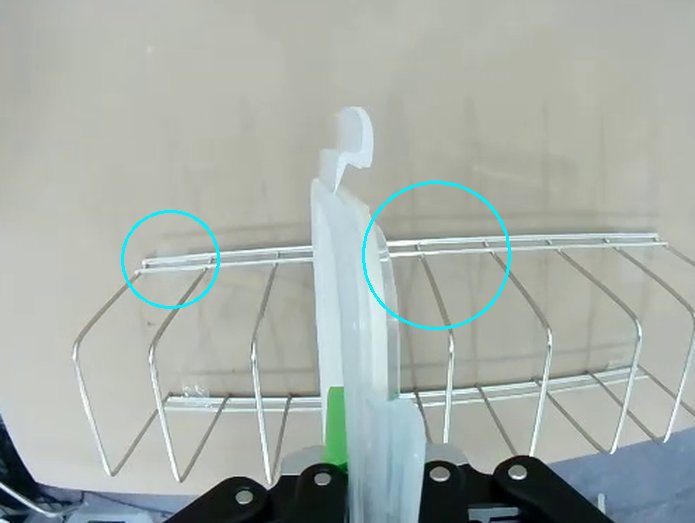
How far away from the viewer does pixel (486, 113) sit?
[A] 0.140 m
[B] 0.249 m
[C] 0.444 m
[B]
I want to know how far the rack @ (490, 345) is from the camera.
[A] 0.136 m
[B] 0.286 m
[B]
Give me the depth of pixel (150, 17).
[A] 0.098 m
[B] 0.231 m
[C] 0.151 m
[B]
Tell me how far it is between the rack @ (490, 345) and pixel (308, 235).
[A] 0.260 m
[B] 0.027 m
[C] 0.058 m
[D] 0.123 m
[D]
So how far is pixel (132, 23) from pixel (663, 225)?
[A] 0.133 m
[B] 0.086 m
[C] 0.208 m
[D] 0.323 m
[D]
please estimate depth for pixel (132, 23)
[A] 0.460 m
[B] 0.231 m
[B]
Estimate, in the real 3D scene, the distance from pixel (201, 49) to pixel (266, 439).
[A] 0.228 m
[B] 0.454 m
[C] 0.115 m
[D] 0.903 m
[A]
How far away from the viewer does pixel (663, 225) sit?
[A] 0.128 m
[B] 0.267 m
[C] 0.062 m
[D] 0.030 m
[B]
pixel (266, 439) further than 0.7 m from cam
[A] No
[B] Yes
[A]
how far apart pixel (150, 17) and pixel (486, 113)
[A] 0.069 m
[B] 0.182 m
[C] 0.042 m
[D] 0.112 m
[B]
